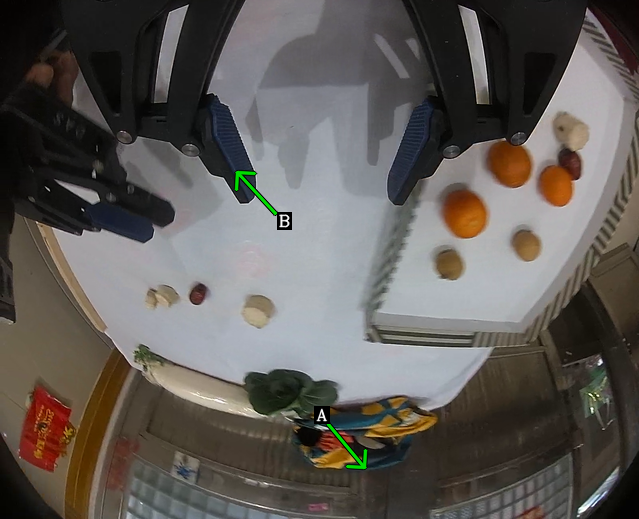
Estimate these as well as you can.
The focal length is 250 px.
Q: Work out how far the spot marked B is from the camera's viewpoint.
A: 93 mm
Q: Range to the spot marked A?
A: 426 mm
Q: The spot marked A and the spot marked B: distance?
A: 649 mm
